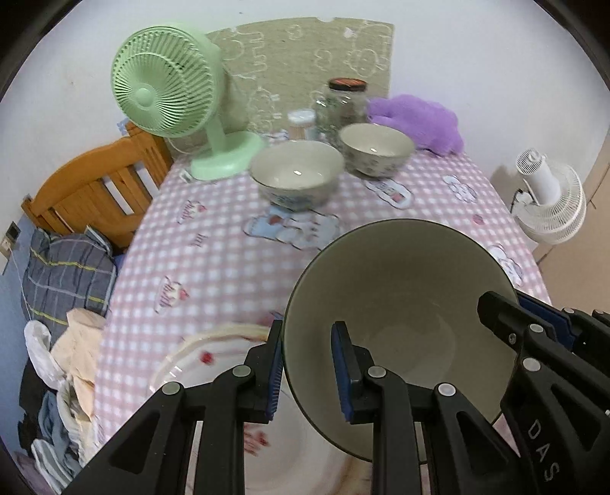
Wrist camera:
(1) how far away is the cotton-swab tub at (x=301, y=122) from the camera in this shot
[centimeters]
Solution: I'd say 38.1 centimeters.
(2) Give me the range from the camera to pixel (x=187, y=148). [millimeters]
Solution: Roughly 496 millimeters from the viewpoint.
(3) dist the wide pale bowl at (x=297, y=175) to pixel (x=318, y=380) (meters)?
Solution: About 0.305 meters.
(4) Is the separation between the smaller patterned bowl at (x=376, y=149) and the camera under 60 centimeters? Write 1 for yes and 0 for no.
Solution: 1
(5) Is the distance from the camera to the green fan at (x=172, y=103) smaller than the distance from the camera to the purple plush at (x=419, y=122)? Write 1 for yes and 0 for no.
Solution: 1
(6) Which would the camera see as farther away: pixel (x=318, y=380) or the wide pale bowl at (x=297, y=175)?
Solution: The wide pale bowl at (x=297, y=175) is deeper.
